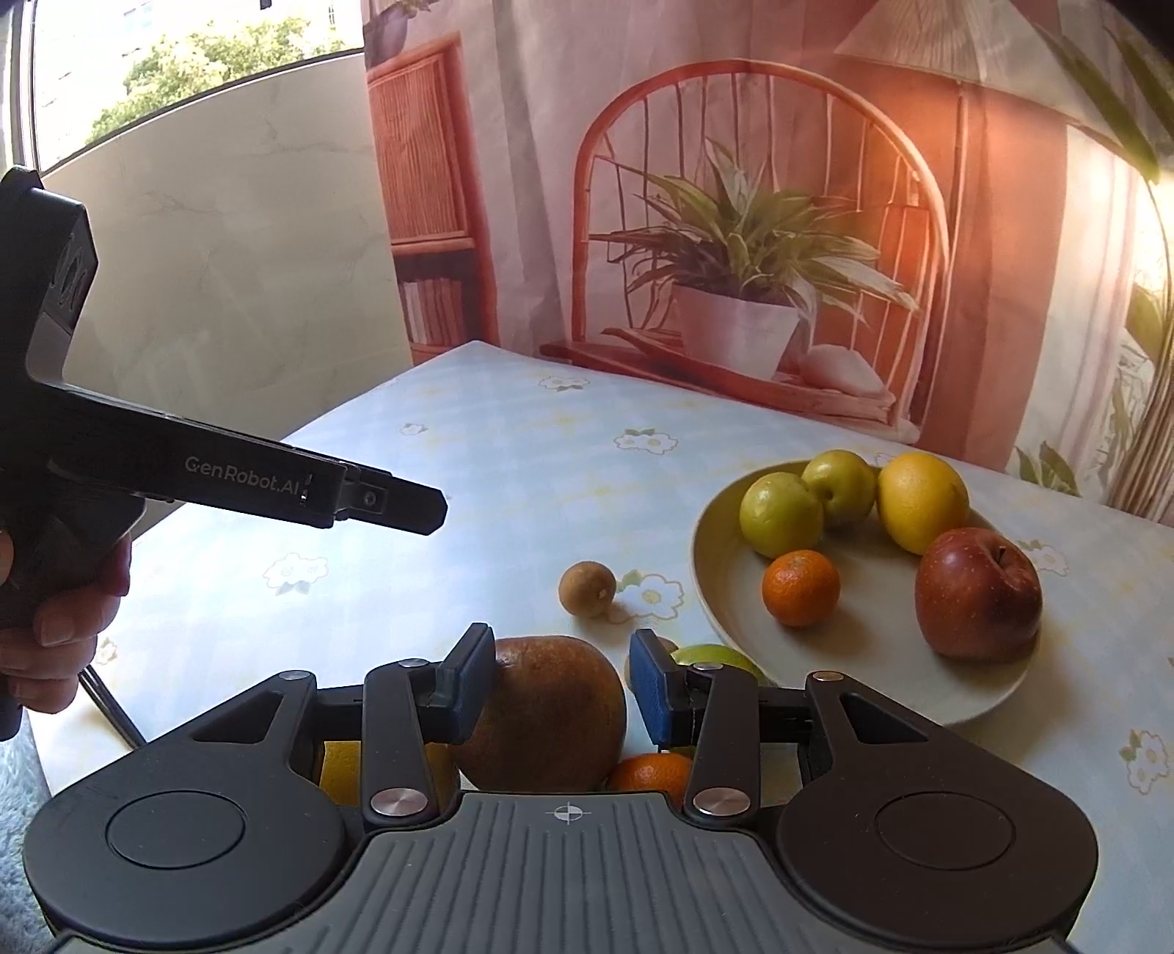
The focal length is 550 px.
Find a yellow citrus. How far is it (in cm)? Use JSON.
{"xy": [921, 500], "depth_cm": 24.8}
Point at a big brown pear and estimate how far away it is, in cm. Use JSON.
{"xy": [551, 720], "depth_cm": 11.8}
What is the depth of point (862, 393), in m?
0.481
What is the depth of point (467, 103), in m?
0.518
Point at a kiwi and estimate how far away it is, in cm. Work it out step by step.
Position in the image: (588, 589)
Edges: (580, 619), (593, 561)
Apparent span = √((593 - 580)² + (619 - 561)²) = 59 px
Real span ≈ 2.8 cm
Distance from the camera = focal length × real span / apparent span = 550 × 2.8 / 59 = 26.1 cm
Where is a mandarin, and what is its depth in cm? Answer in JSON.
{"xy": [800, 588], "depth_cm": 22.8}
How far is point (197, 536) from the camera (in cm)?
34.9
